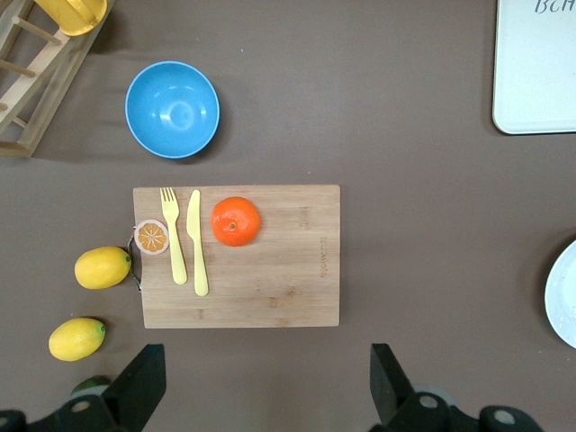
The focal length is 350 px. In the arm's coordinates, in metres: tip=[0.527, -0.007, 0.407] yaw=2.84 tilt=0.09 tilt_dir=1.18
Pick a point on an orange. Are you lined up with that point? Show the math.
Orange: pixel (237, 220)
Going straight down, the gripper lands at: (286, 213)
Gap right in the image ≈ -0.071 m
Gap up in the image ≈ 0.000 m
Image right, in the arm's axes = (cos(yaw), sin(yaw)) = (cos(2.84), sin(2.84)) = (-0.955, 0.297)
Image up, in the arm's axes = (-sin(yaw), cos(yaw)) = (-0.297, -0.955)
Move = gap right × image right + gap up × image up = -0.071 × (-0.955, 0.297) + 0.000 × (-0.297, -0.955) = (0.068, -0.021) m
Goal = tip + move = (0.527, -0.007) + (0.068, -0.021) = (0.595, -0.028) m
Length of the move = √(0.068² + (-0.021)²) = 0.071 m
Lined up (within 0.02 m)? 0.071 ≥ 0.02, so no
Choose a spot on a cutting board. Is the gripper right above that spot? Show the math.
Cutting board: pixel (279, 281)
Going straight down, the gripper lands at: (286, 213)
Gap right in the image ≈ -0.014 m
Gap up in the image ≈ -0.111 m
Image right, in the arm's axes = (cos(yaw), sin(yaw)) = (cos(2.84), sin(2.84)) = (-0.955, 0.297)
Image up, in the arm's axes = (-sin(yaw), cos(yaw)) = (-0.297, -0.955)
Move = gap right × image right + gap up × image up = -0.014 × (-0.955, 0.297) + (-0.111) × (-0.297, -0.955) = (0.046, 0.102) m
Goal = tip + move = (0.527, -0.007) + (0.046, 0.102) = (0.573, 0.095) m
Length of the move = √(0.046² + 0.102²) = 0.112 m
Lined up (within 0.02 m)? 0.112 ≥ 0.02, so no
